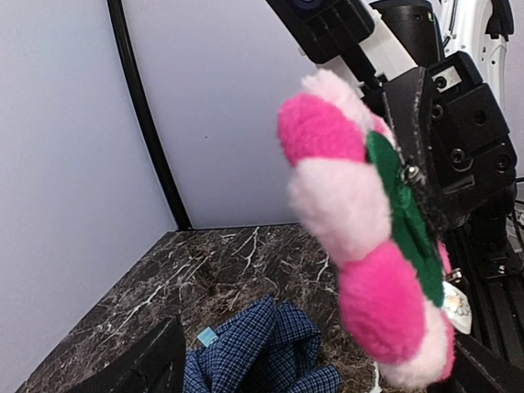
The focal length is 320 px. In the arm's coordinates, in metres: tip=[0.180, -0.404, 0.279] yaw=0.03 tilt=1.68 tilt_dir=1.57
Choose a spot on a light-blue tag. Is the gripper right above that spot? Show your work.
Light-blue tag: pixel (206, 337)
Where the gripper would land: below the image
Offset right in the image ≈ -0.150 m
Offset up in the image ≈ 0.177 m
Image right, in the arm's axes = (cos(yaw), sin(yaw)) = (cos(0.03), sin(0.03)) = (1.000, 0.030)
Image up, in the arm's axes = (-sin(yaw), cos(yaw)) = (-0.030, 1.000)
Move = offset right · image right + offset up · image up = -0.150 · (1.000, 0.030) + 0.177 · (-0.030, 1.000) = (-0.155, 0.172) m
Target = tip + move = (0.180, -0.404) + (-0.155, 0.172) = (0.025, -0.232) m
Distance to move = √((-0.155)² + 0.172²) = 0.232 m
Lined up (within 0.02 m)? 0.232 ≥ 0.02, so no
